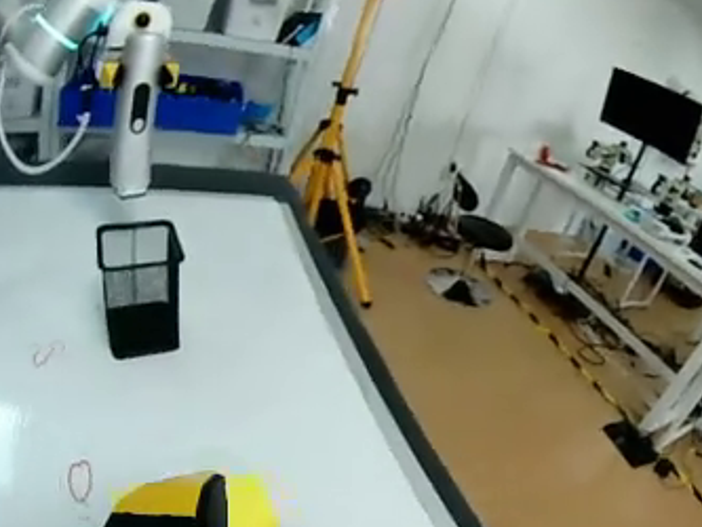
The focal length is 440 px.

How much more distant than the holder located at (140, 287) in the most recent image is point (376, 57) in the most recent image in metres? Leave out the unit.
2.03

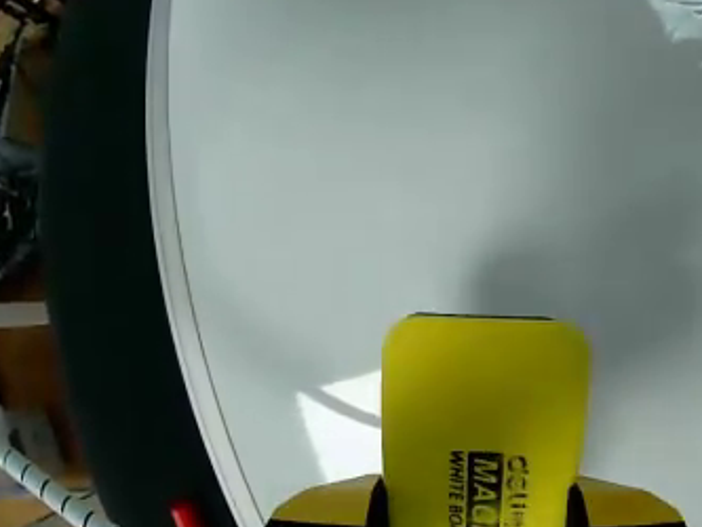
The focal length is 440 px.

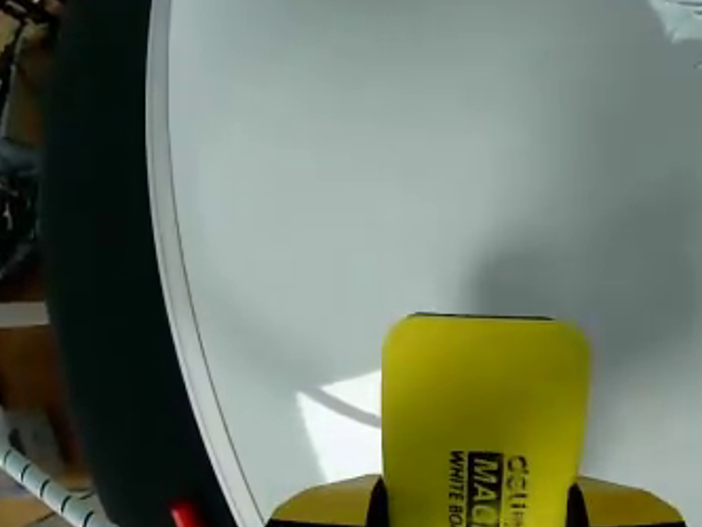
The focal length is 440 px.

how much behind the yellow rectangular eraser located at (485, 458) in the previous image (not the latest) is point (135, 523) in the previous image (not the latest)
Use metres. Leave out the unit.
0.14

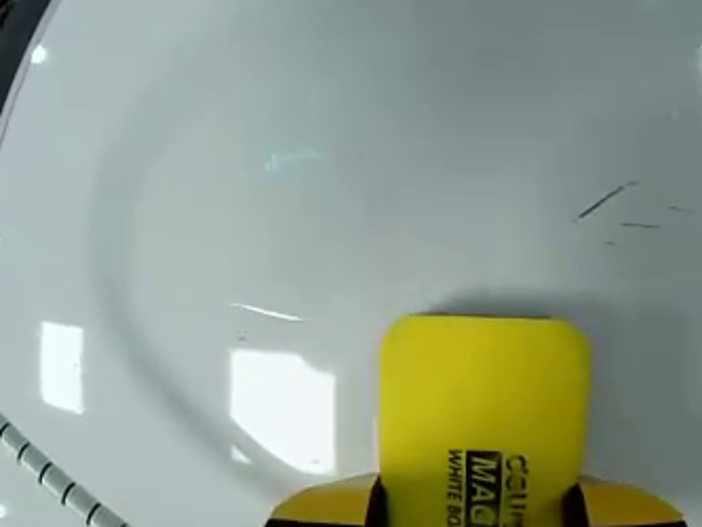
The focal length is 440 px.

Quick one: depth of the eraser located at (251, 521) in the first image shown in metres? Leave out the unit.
0.25

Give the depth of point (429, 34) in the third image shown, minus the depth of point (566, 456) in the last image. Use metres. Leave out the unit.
0.11

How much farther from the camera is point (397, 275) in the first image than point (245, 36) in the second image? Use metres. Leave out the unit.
2.09

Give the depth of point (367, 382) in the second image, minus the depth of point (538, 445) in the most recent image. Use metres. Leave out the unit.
0.10

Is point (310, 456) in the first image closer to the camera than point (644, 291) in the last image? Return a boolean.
False

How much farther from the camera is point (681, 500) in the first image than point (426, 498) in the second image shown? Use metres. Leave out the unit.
1.08

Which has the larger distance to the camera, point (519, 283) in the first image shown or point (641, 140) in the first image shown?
point (519, 283) in the first image shown

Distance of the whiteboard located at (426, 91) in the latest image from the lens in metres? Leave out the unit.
0.14

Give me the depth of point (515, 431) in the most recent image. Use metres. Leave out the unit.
0.09

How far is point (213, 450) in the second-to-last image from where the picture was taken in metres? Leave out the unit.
0.21

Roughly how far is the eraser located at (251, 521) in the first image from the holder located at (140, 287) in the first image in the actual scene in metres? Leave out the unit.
0.20

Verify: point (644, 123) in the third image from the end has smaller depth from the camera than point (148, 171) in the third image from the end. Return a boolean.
True

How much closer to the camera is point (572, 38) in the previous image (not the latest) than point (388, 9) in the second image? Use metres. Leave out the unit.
0.03

